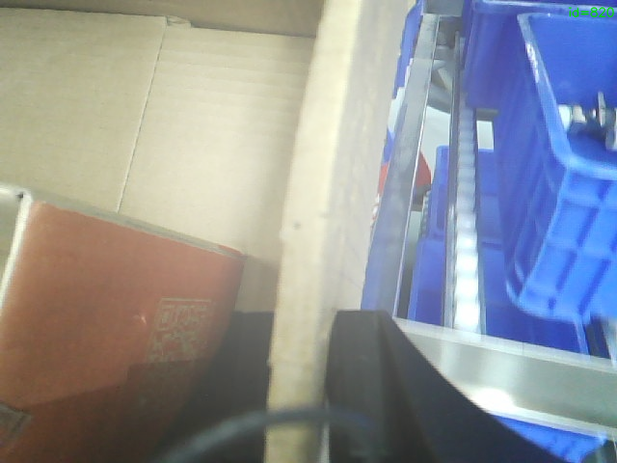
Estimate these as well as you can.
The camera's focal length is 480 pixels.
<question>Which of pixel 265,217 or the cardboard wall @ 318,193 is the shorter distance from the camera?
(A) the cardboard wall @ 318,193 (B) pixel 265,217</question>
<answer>A</answer>
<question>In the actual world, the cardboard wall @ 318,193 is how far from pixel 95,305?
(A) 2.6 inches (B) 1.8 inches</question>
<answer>A</answer>
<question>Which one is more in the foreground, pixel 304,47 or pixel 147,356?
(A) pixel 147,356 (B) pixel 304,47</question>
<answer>A</answer>
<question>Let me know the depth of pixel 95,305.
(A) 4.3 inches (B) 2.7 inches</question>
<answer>A</answer>
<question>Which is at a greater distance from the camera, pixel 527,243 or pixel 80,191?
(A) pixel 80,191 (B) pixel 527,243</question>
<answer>B</answer>
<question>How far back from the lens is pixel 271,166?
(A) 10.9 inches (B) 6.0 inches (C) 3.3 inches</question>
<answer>A</answer>
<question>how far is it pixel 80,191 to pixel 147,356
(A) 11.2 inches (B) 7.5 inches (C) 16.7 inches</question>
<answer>B</answer>
